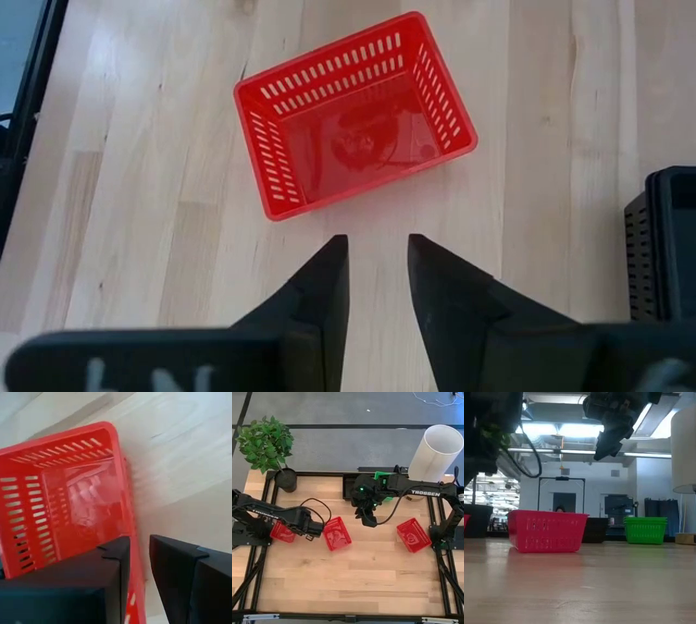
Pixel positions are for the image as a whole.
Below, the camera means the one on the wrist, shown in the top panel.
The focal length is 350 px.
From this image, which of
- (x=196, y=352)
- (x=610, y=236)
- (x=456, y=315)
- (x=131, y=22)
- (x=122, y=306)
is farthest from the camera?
(x=131, y=22)

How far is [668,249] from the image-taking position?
0.197m

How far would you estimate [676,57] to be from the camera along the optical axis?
0.269 metres

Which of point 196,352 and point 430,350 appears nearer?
point 196,352

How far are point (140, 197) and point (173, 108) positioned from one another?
93mm

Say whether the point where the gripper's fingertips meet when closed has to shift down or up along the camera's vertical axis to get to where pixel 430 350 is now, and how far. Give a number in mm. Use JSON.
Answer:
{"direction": "down", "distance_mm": 19}

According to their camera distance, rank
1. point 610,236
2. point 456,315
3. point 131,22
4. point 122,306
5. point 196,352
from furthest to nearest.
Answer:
1. point 131,22
2. point 122,306
3. point 610,236
4. point 456,315
5. point 196,352

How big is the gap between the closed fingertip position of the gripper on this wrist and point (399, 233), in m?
0.178

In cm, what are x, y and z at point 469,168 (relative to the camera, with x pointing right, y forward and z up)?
(9.8, 28.3, 2.2)

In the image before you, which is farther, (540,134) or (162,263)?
(162,263)

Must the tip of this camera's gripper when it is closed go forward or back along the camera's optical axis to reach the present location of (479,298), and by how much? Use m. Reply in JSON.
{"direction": "back", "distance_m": 0.041}

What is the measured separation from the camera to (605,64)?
278mm

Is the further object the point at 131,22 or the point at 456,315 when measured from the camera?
the point at 131,22

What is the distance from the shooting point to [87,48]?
1.267 ft

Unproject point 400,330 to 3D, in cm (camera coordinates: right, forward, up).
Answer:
(4.1, 27.1, -10.2)

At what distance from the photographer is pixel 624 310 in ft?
0.804

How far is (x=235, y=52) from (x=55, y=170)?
0.728 feet

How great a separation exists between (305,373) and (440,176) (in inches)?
10.00

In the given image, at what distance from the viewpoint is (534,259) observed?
0.859ft

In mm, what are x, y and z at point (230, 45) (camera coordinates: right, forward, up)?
(-116, 352, 151)

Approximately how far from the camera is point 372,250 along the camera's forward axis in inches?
11.22

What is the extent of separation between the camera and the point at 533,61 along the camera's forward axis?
290 millimetres

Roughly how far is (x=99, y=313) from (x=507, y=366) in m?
0.377

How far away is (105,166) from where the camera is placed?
0.351 metres

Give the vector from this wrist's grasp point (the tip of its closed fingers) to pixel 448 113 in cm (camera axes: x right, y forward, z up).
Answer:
(6.2, 14.1, 7.7)

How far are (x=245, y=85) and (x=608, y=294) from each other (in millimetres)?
304

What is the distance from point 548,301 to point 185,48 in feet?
1.314
